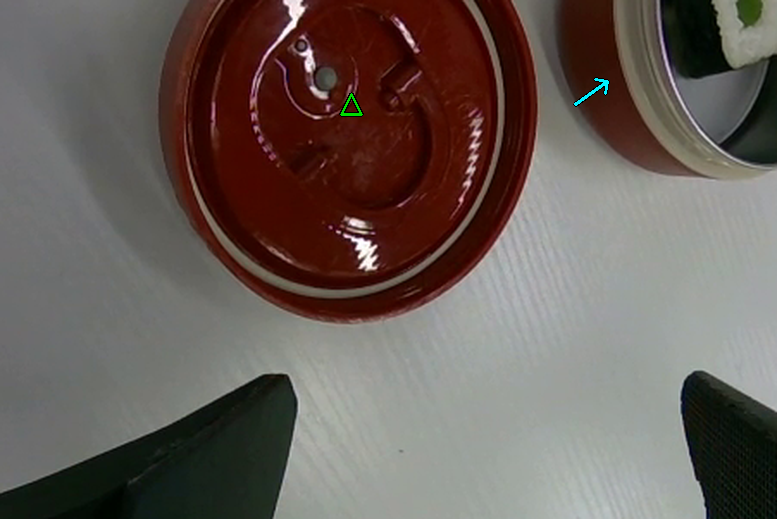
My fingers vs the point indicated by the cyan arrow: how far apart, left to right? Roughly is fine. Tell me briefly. Approximately 41 mm to the right.
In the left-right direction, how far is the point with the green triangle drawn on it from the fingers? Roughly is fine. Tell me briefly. It's 39 mm to the left.
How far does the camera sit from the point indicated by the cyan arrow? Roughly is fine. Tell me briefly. Maybe 226 mm.
